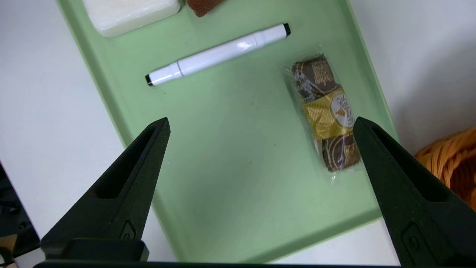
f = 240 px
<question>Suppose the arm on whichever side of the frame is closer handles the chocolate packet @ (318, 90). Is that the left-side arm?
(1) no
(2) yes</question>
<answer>1</answer>
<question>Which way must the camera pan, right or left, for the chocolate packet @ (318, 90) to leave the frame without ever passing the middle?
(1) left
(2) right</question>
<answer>1</answer>
